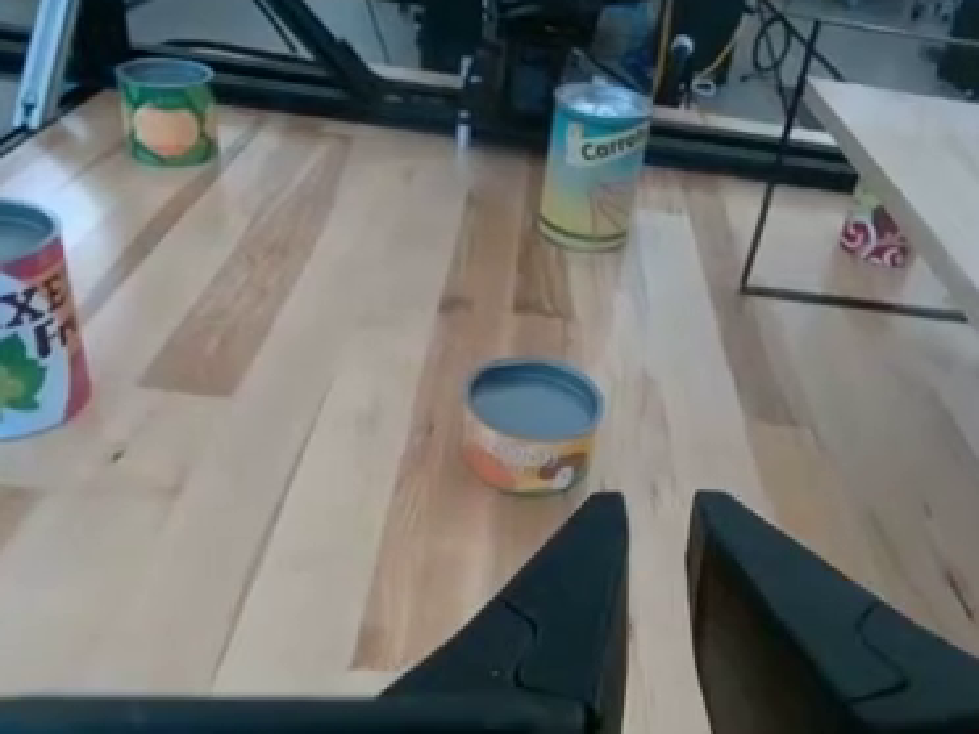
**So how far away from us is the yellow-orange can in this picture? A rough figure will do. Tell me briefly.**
Somewhere near 39 cm.

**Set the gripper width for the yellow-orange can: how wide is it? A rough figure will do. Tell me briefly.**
6 cm or so.

